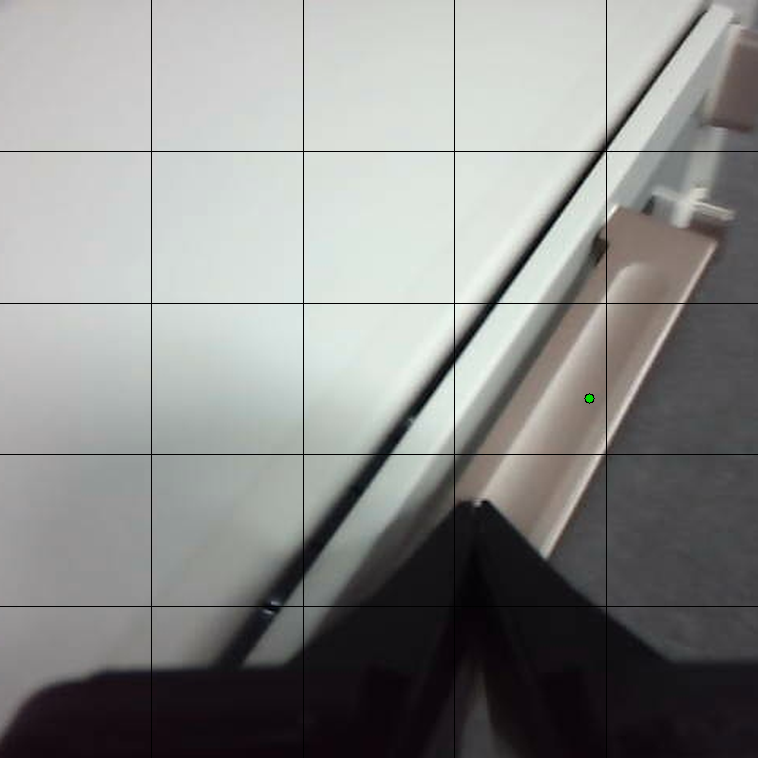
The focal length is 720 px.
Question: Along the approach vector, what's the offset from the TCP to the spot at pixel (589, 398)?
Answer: ~2.7 centimetres

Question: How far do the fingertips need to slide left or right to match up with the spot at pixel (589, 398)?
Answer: 2.2 centimetres to the right

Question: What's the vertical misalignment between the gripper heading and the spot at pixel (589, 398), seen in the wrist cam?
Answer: 1.8 centimetres up

